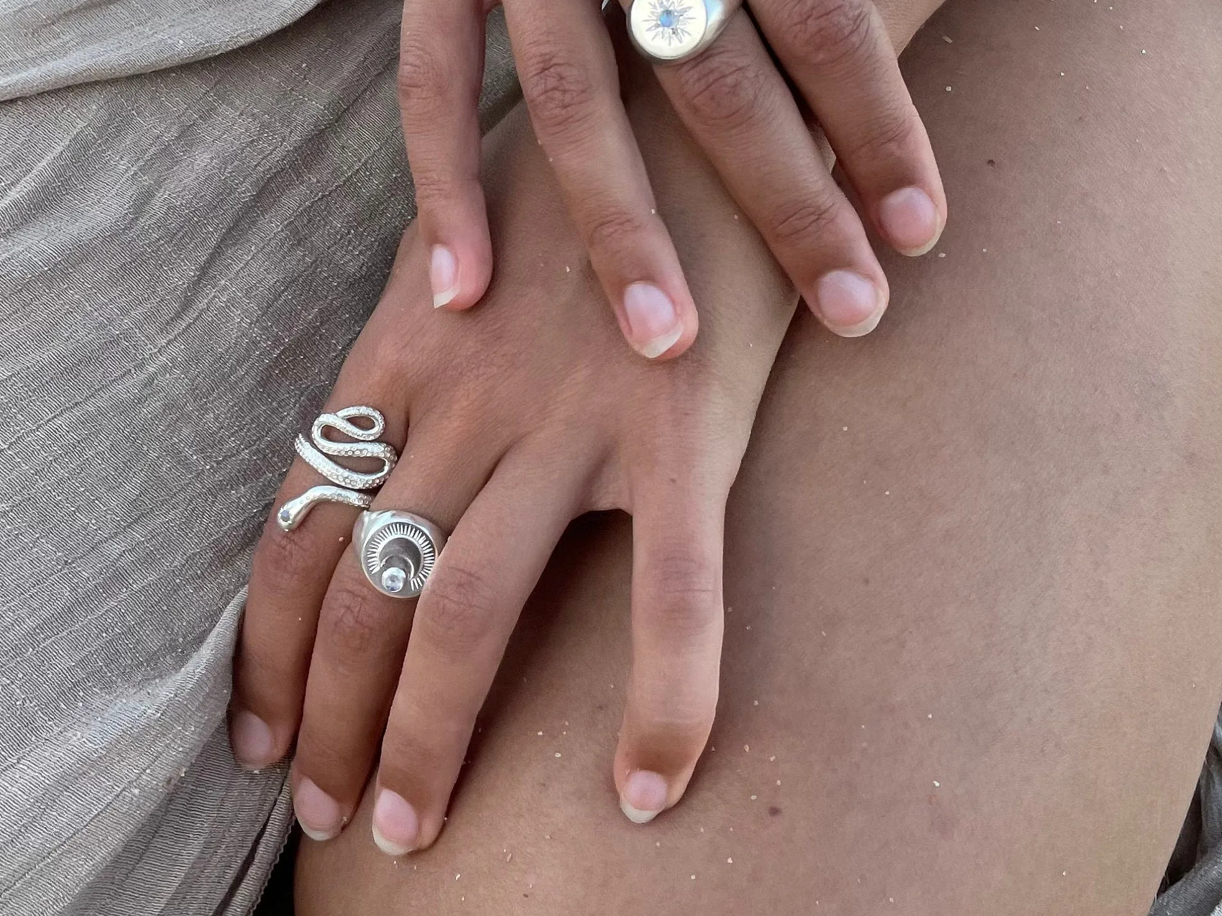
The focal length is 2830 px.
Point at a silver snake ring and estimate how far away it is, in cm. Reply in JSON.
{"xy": [335, 473], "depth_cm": 49.1}
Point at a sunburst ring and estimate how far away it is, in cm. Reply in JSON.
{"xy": [682, 15], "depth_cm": 48.2}
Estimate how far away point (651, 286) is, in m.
0.473
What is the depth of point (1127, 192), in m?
0.508
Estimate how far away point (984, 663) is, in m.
0.468
